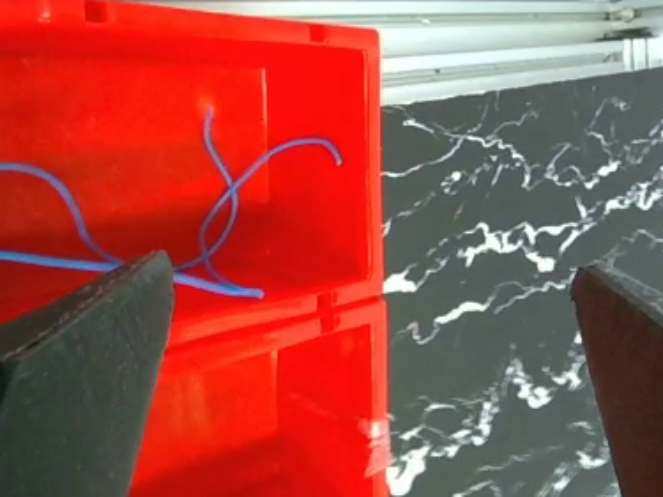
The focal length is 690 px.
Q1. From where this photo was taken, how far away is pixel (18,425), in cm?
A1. 8.8 cm

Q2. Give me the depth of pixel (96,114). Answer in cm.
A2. 30.0 cm

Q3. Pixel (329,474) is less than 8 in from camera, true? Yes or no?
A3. No

